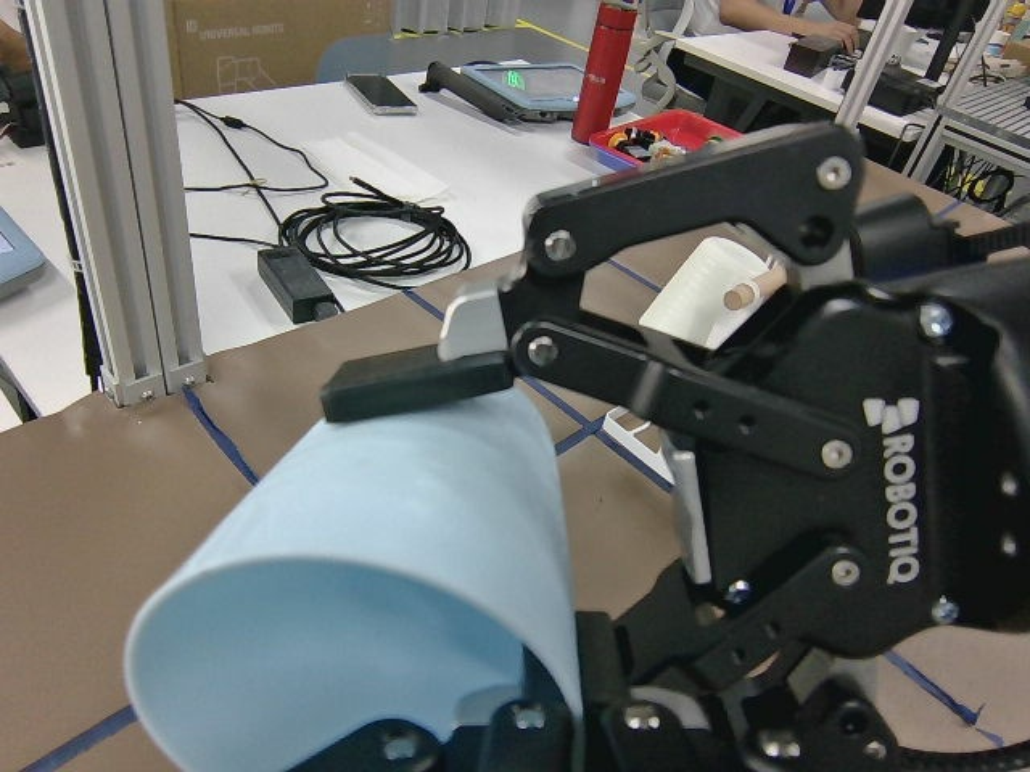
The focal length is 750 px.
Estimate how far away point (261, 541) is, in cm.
12.1
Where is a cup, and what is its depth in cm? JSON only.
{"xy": [388, 549], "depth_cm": 11.8}
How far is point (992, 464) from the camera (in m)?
0.135
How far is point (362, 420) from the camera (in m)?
0.155
